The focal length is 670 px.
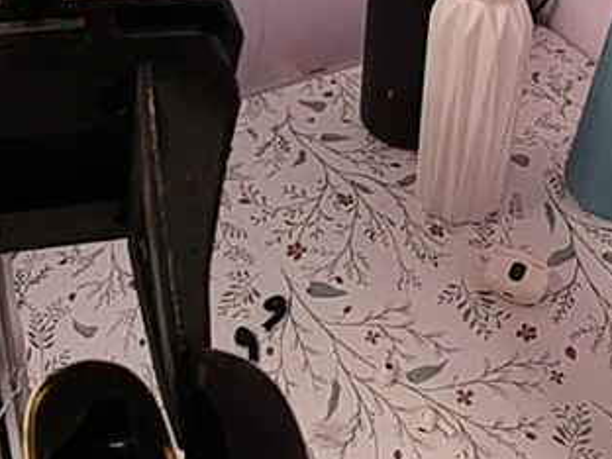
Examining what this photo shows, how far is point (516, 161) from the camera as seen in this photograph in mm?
648

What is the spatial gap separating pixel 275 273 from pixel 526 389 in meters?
0.227

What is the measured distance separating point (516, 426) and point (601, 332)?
4.58 inches

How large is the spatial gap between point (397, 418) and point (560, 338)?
0.491 feet

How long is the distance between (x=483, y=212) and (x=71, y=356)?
0.376 metres

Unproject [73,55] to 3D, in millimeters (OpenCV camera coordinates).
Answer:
(-50, -38, 136)

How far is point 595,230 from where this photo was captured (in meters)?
0.581

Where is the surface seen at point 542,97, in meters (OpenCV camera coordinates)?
(0.270, -0.150, 0.722)

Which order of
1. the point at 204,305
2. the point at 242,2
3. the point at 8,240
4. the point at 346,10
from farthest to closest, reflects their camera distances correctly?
the point at 346,10 → the point at 242,2 → the point at 8,240 → the point at 204,305

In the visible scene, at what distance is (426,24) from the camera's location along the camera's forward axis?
0.554m

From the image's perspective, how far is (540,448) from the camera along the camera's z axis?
44.3 cm

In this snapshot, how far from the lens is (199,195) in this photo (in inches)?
5.27

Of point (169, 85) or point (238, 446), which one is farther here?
point (169, 85)

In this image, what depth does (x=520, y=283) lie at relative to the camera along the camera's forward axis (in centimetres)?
51.9

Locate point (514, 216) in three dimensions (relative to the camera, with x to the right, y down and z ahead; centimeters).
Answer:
(19.2, -1.2, 59.8)

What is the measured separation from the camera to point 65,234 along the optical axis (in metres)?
0.171

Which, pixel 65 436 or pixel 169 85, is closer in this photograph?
pixel 65 436

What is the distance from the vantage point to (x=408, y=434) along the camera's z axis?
45.8 cm

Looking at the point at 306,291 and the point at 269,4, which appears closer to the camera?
the point at 306,291

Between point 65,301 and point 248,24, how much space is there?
1.292ft

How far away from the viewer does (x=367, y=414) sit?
471 millimetres

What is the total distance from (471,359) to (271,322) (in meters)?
0.160

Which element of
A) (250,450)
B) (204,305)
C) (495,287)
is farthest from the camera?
(495,287)
